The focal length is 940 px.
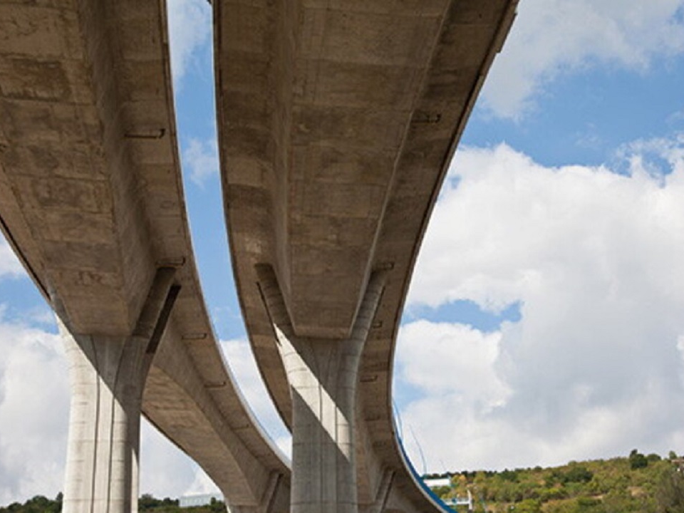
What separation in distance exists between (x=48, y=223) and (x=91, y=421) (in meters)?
7.03

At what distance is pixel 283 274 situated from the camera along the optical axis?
24.0m

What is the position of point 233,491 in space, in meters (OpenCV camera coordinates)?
(-6.38, 13.82, 55.42)

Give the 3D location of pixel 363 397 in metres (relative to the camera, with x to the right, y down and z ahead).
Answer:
(0.92, 5.98, 40.09)

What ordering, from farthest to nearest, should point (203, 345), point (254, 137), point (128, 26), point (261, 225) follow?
point (203, 345) > point (261, 225) > point (254, 137) > point (128, 26)

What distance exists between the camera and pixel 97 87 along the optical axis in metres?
16.1

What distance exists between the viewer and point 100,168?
18.1 m

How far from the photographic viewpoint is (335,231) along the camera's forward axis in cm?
2006

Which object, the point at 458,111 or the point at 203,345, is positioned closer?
the point at 458,111

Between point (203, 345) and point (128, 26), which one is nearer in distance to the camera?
point (128, 26)

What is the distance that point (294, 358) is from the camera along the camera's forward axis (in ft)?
83.1

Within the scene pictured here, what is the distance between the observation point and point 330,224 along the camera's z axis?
19.8 meters

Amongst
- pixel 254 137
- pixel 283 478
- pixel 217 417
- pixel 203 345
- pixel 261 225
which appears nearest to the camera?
pixel 254 137

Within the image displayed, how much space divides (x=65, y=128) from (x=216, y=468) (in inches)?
1433

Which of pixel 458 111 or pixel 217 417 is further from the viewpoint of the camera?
pixel 217 417

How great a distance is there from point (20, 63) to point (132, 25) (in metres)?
2.03

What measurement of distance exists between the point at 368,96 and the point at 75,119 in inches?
205

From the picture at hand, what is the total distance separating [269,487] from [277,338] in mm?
34958

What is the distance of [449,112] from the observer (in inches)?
741

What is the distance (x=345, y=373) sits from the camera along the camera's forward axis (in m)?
25.2

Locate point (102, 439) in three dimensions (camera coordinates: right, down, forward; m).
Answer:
(-6.24, 4.79, 24.65)

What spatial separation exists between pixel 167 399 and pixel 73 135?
21821 millimetres

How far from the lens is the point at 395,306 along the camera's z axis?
1164 inches
